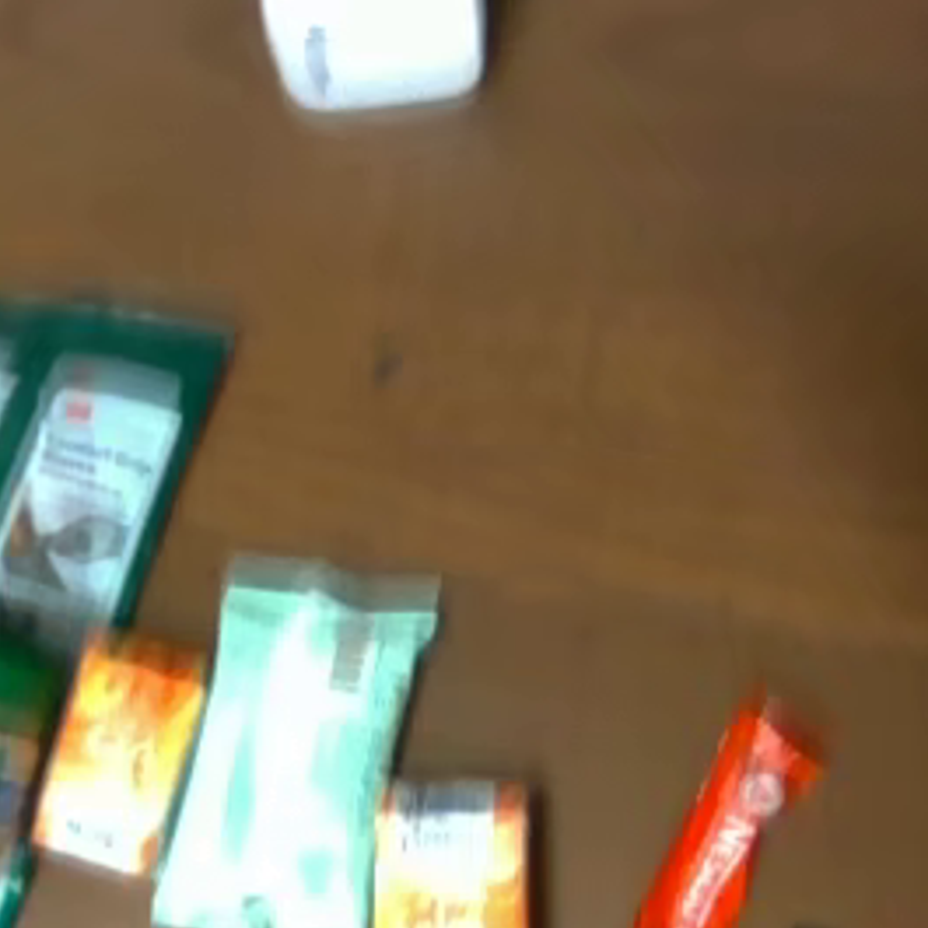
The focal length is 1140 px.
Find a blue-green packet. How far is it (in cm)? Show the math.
Location: (327, 632)
Opposite edges: (200, 733), (385, 773)
Size in pixels = √((385 − 200)² + (773 − 733)²) = 189 px
Actual size ≈ 7.1 cm
Distance = focal length × actual size ÷ size in pixels = 1140 × 7.1 ÷ 189 = 42.8 cm
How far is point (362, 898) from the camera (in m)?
0.402
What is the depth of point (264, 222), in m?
0.505
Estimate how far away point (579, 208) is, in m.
0.468
